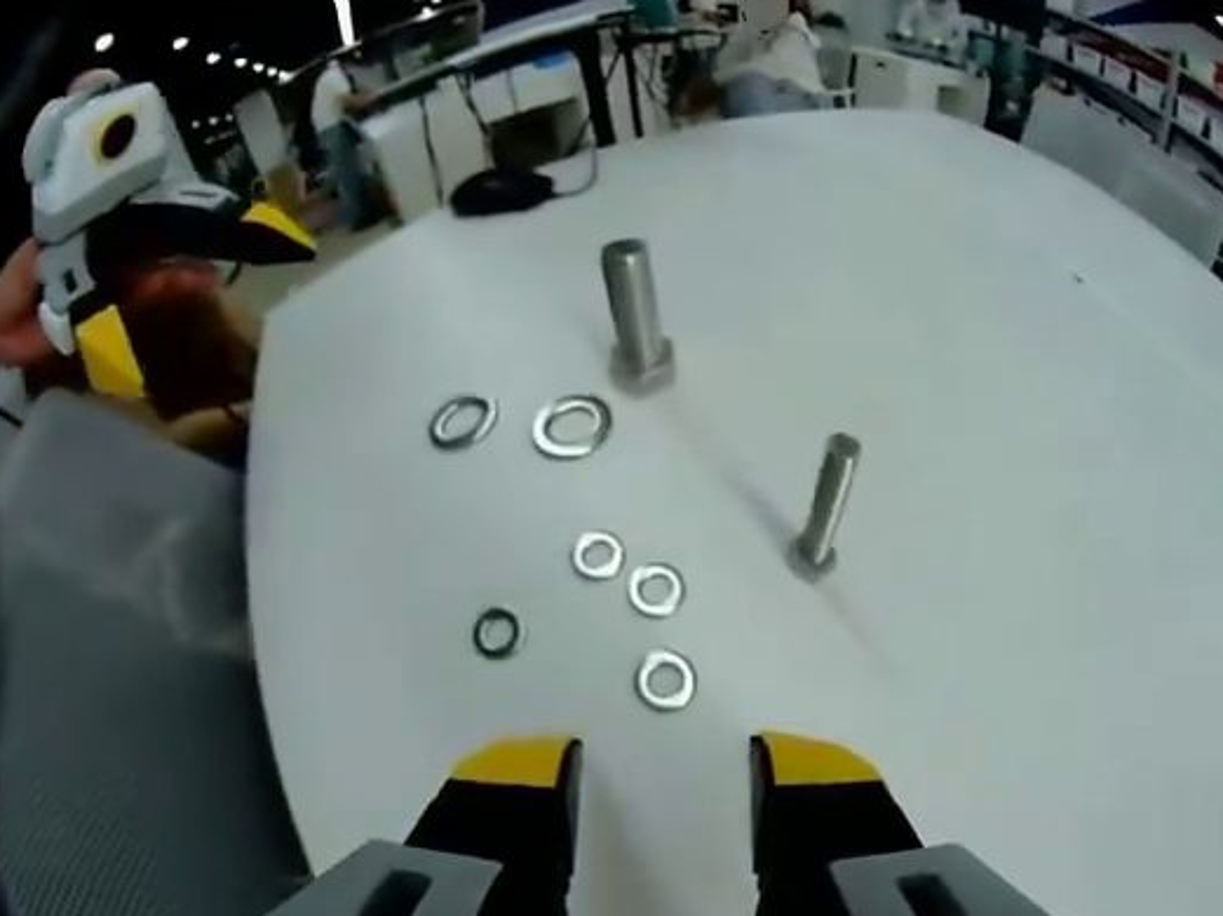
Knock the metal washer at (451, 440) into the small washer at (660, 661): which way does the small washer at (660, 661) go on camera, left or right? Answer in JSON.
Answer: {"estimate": "right"}
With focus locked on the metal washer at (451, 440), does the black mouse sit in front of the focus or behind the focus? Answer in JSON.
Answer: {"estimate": "behind the focus"}
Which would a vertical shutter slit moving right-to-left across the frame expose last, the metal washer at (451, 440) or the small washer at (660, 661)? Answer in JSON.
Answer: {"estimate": "the metal washer"}
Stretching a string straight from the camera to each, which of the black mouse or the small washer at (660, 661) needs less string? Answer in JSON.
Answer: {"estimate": "the small washer"}
